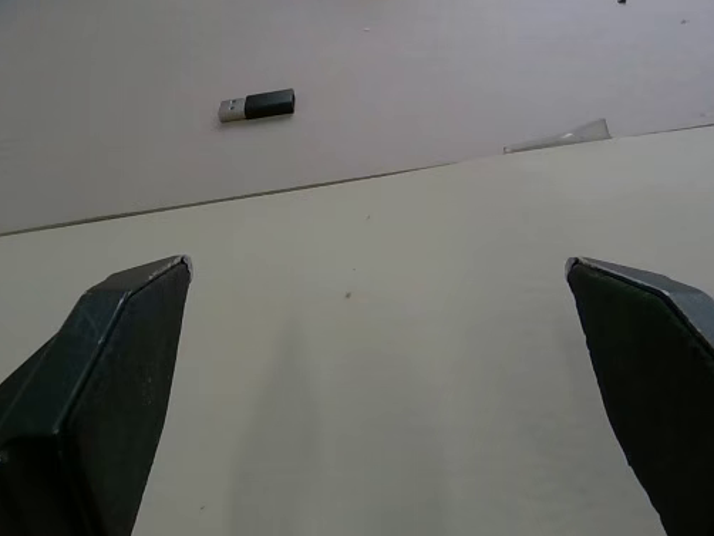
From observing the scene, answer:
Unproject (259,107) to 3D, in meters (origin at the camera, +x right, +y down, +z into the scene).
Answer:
(-0.047, -0.077, 0.266)

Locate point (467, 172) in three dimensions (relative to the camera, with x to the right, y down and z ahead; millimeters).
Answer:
(41, -36, 212)

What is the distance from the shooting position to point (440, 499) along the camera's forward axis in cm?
12.7

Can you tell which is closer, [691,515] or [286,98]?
[691,515]

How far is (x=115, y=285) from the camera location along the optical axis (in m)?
0.077

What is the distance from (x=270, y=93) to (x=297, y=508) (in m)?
0.204

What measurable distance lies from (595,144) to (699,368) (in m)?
0.164

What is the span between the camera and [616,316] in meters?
0.089

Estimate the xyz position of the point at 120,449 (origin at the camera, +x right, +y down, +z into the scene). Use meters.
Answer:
(-0.029, 0.023, 0.069)

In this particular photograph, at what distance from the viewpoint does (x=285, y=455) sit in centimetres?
14.1

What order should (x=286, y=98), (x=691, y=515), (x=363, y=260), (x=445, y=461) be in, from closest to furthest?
1. (x=691, y=515)
2. (x=445, y=461)
3. (x=363, y=260)
4. (x=286, y=98)

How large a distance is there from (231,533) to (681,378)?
10.2 centimetres

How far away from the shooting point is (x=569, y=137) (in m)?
0.219

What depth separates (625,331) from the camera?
0.282 feet

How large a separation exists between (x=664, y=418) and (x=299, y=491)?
0.284 ft

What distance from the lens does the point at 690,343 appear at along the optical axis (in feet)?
0.232

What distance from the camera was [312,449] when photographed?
0.142 m

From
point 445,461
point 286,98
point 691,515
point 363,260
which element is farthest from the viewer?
point 286,98

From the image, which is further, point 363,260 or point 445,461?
point 363,260

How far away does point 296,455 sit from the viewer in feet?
0.462

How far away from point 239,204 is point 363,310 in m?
0.079
